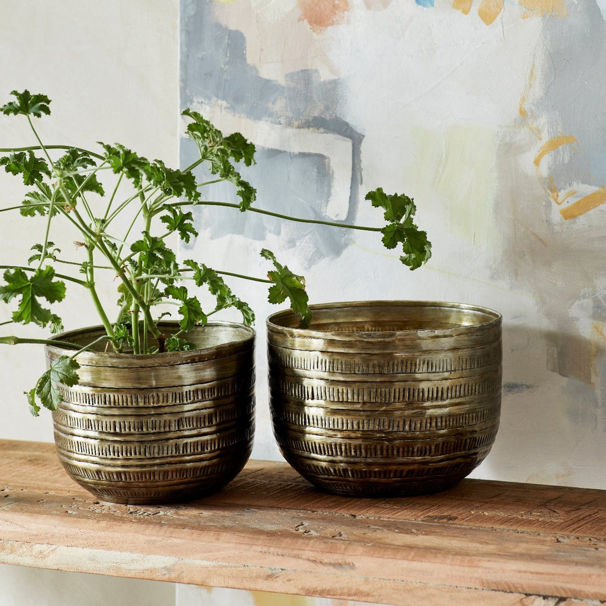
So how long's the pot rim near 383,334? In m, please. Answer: 0.232 m
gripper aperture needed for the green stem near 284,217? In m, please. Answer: 0.004 m
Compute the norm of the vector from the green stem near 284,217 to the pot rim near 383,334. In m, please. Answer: 0.149 m
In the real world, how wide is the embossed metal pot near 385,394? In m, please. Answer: 0.221 m
